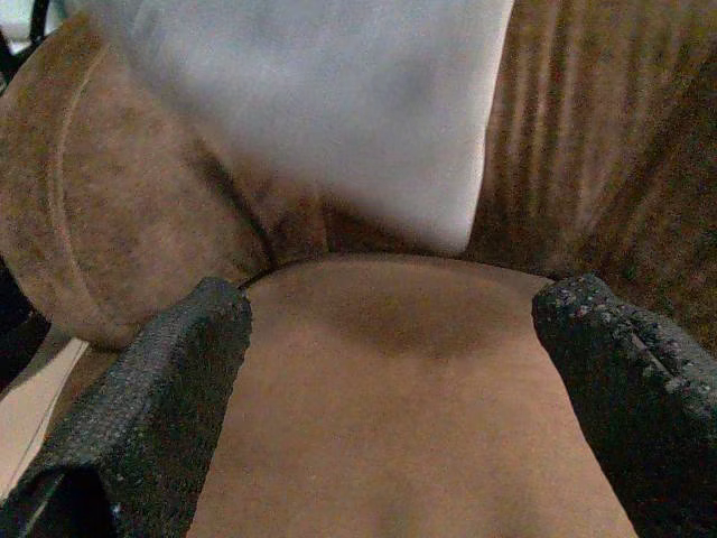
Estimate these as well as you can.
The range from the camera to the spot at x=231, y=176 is 47.9cm.
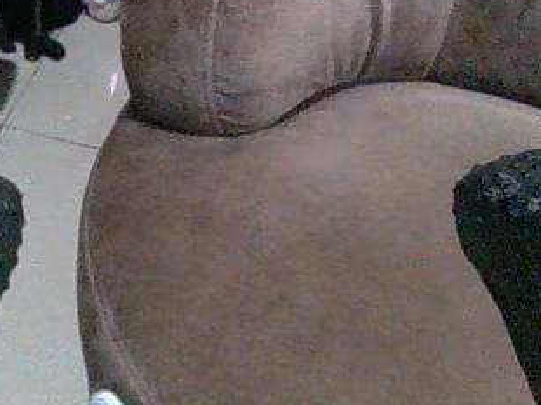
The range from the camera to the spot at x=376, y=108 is 66.0cm.
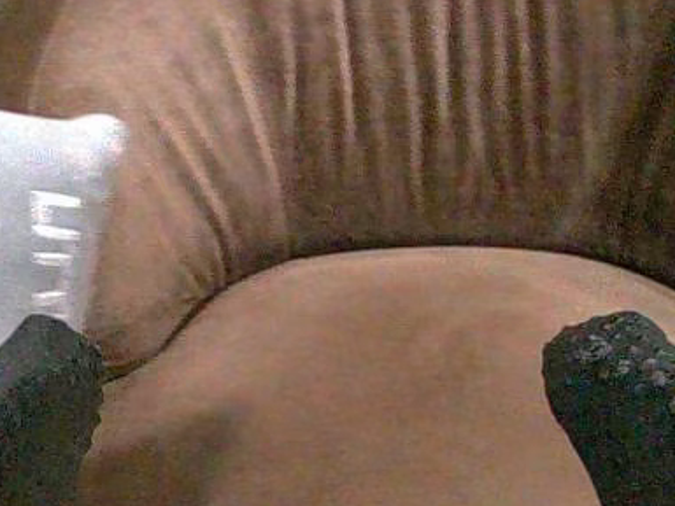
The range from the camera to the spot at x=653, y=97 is 69.6cm.
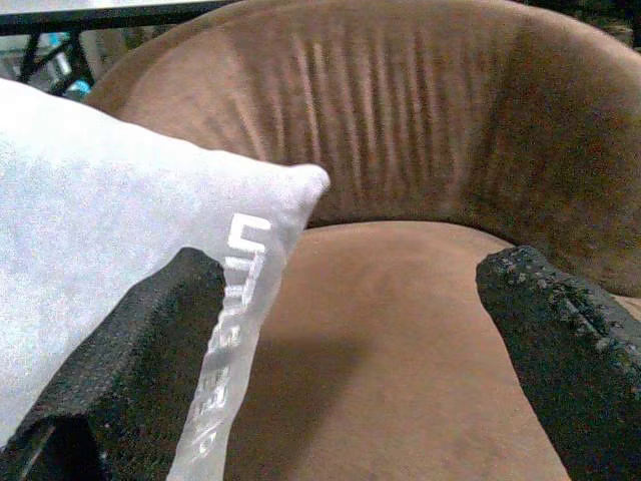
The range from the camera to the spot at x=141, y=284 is 7.9cm.
